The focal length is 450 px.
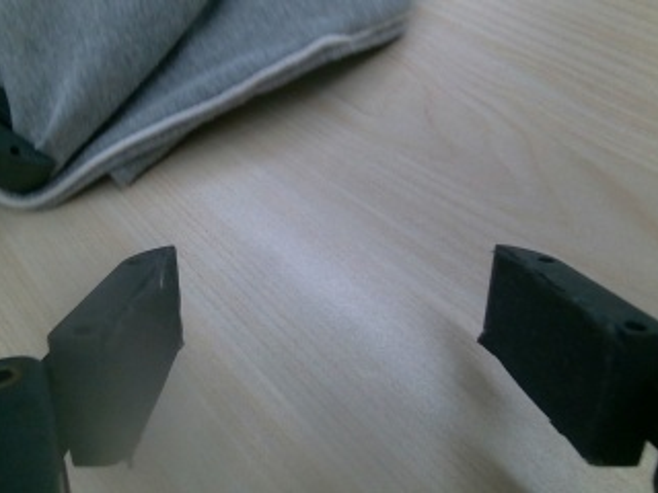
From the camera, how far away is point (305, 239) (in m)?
0.141

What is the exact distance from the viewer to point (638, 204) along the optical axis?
0.140 meters

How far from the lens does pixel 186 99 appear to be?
14.8 centimetres

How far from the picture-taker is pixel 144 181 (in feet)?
0.510

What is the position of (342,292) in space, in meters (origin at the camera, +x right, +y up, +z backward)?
(0.004, -0.013, -0.131)

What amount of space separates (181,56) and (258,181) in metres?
0.054

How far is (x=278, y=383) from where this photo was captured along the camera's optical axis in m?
0.120

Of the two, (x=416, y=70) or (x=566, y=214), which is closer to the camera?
(x=566, y=214)

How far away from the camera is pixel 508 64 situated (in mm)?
171

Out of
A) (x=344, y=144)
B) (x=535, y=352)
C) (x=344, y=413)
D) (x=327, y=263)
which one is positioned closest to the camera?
(x=535, y=352)

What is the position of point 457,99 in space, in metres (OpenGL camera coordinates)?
(0.046, 0.053, -0.164)

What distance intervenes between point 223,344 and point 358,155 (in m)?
0.078

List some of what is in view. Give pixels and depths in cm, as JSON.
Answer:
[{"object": "white-seamed hem", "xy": [198, 87], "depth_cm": 14.8}]

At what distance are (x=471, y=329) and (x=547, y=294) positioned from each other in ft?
0.147

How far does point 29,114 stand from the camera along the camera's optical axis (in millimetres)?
136

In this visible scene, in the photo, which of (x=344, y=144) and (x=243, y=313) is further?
(x=344, y=144)

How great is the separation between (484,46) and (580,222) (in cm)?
8.2

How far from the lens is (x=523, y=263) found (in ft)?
0.293
